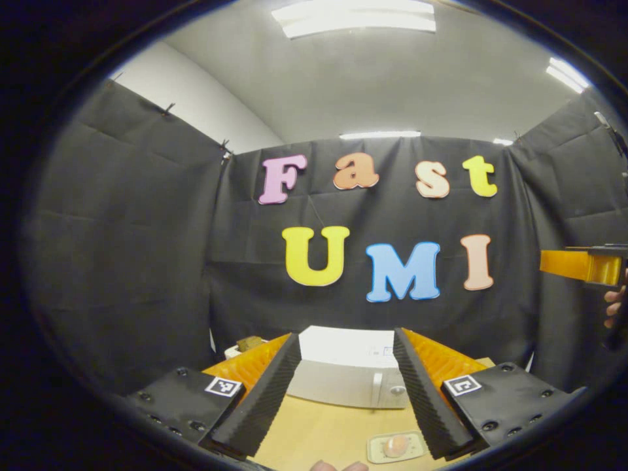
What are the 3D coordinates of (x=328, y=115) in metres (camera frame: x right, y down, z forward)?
(0.135, -1.898, 2.464)

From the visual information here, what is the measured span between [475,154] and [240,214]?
1562mm

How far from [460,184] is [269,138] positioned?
8.669ft

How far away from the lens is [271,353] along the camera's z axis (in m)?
0.111

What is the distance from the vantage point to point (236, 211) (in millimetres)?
1241

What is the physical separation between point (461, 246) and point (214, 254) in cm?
138.7

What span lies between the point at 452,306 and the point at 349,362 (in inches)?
26.46

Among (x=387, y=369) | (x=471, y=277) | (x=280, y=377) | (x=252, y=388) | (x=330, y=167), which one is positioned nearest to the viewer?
(x=252, y=388)

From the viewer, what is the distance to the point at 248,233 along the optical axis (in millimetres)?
1172

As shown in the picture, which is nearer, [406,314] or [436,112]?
[406,314]

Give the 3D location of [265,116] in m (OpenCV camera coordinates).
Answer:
(-0.764, -1.913, 2.474)

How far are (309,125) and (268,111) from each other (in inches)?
26.63

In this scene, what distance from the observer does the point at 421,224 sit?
967 mm

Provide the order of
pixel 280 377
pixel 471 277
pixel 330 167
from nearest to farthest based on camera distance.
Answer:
pixel 280 377
pixel 471 277
pixel 330 167

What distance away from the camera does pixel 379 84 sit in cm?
176.4

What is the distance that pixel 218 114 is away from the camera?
1795mm

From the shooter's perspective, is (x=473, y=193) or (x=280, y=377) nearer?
(x=280, y=377)

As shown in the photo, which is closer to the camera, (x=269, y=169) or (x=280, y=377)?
(x=280, y=377)

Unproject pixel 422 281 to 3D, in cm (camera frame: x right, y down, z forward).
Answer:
(52.9, 26.0, 90.8)

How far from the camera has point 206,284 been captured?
1.092 m

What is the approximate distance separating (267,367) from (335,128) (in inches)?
128.95

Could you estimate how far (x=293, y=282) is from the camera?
1.054 metres

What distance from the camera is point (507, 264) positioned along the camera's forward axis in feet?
2.428
